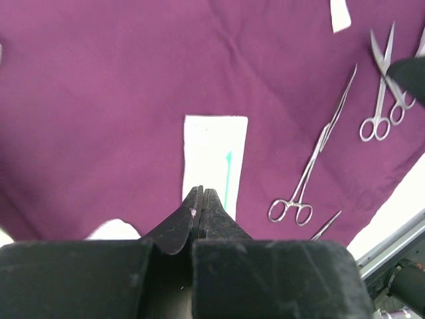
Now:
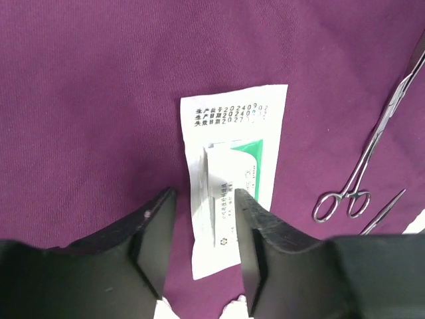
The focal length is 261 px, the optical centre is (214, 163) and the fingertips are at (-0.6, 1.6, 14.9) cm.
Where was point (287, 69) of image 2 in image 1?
[248, 109]
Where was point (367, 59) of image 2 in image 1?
[300, 111]
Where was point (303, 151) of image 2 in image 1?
[259, 164]
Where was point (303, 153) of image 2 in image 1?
[259, 165]
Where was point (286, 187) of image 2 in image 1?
[248, 188]
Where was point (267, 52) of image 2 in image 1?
[237, 98]
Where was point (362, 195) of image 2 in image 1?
[305, 207]
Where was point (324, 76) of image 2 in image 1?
[272, 117]
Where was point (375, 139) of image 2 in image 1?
[310, 165]
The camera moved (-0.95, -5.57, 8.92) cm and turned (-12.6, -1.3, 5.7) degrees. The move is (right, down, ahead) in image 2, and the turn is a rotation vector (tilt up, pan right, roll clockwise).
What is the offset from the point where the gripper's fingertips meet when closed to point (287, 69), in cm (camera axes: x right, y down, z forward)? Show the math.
Same point in image 1: (248, 109)
Lens distortion: small
Without the rotation = (248, 109) rotated by (12.6, 1.3, -5.7) degrees = (248, 41)
Disparity in x = 248 − 287 = -39 px
Pixels from centre = 248 − 214 = 34 px
Depth = (focal length × move right − pixels from centre × move ahead) / disparity = (261 × (-0.95) − 34 × 8.92) / (-39) = (-247.95 − 303.28) / (-39) = -551.23 / (-39) = 14.1 cm
Right of the camera = (x − centre x) × depth / focal length = (287 − 214) × 14.1 / 261 = 3.9 cm
Down from the camera = (y − centre y) × depth / focal length = (69 − 163) × 14.1 / 261 = -5.1 cm
Offset = (right, down, depth) − fingertips = (3.9, -5.1, 14.1) − (-0.6, 1.6, 14.9) = (4.5, -6.7, -0.8) cm
Between the fingers? no
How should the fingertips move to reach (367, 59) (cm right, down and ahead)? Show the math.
Same point in image 1: (300, 111)
Lens distortion: small
Without the rotation = (300, 111) rotated by (12.6, 1.3, -5.7) degrees = (304, 37)
Disparity in x = 304 − 367 = -63 px
Pixels from centre = 304 − 214 = 90 px
Depth = (focal length × move right − pixels from centre × move ahead) / disparity = (261 × (-0.95) − 90 × 8.92) / (-63) = (-247.95 − 802.8) / (-63) = -1050.75 / (-63) = 16.7 cm
Right of the camera ≈ 10.0 cm
Down from the camera ≈ -6.7 cm
Offset = (right, down, depth) − fingertips = (10.0, -6.7, 16.7) − (-0.6, 1.6, 14.9) = (10.6, -8.3, 1.8) cm
Between the fingers? no
